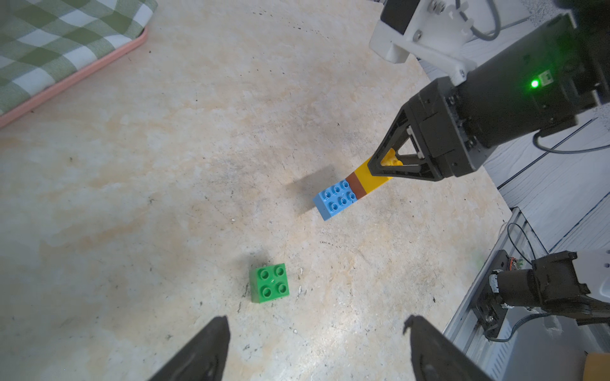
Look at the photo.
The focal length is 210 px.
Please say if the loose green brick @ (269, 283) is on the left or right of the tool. left
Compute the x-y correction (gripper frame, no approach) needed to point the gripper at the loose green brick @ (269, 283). left: 1.7 inches, down: 3.1 inches
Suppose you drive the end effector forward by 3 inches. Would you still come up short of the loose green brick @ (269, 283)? yes
